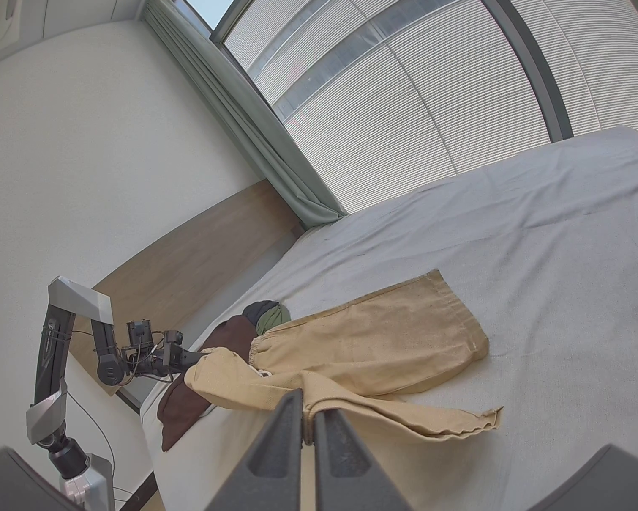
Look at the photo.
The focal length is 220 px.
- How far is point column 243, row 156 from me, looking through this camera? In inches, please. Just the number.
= 55.7
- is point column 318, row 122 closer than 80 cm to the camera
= No
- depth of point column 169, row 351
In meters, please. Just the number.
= 0.365
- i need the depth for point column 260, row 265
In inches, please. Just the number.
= 50.5
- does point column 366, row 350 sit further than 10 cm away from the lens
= Yes
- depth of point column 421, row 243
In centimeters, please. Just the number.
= 57.7
